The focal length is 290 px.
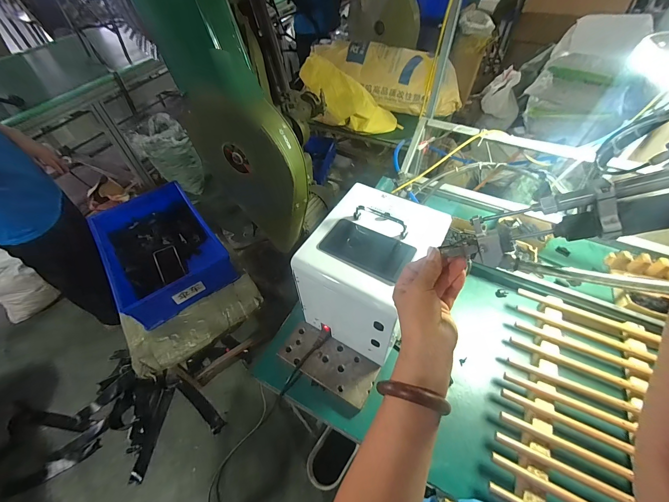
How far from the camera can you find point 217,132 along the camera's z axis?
881mm

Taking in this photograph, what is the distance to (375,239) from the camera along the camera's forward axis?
0.553 m

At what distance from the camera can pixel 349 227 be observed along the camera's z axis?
22.52 inches

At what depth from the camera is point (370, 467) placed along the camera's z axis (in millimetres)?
291

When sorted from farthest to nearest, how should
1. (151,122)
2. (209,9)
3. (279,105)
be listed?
(151,122)
(279,105)
(209,9)

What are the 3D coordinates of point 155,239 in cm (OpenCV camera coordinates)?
(-74.3, -4.9, 121.7)

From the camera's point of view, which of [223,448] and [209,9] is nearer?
[209,9]

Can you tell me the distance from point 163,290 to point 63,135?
167.9cm

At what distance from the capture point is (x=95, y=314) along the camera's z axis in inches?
58.37

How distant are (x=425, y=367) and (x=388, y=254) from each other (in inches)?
10.11

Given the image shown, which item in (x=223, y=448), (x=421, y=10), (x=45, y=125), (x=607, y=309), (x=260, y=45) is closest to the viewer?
(x=607, y=309)

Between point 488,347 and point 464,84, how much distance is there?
2292 mm

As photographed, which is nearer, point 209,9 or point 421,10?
point 209,9

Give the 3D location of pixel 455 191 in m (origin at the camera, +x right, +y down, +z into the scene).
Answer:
(0.353, -0.175, 0.855)

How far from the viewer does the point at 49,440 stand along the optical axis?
1388 millimetres

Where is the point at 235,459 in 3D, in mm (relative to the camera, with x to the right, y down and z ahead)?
(-437, 920, 1290)

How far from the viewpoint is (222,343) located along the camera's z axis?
1.584 metres

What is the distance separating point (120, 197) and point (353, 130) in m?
1.794

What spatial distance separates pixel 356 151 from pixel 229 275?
78.70 inches

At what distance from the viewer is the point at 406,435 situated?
29.0 cm

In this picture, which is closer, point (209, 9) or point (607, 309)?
point (209, 9)

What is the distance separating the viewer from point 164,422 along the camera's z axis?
4.587 ft

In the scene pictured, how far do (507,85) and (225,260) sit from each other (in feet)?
8.350
